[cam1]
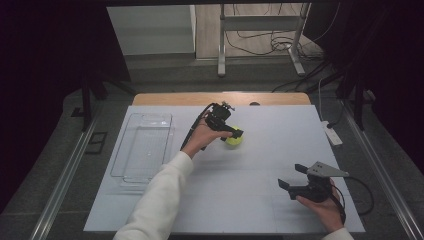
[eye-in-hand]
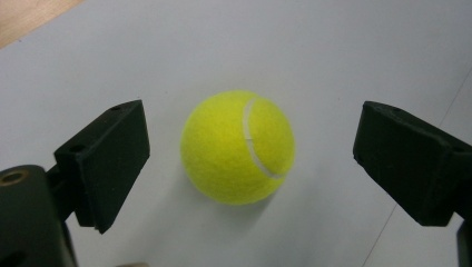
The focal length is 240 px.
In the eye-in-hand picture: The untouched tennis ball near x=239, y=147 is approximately 58 mm in width.
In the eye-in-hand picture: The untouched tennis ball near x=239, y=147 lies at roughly 112 mm from the camera.
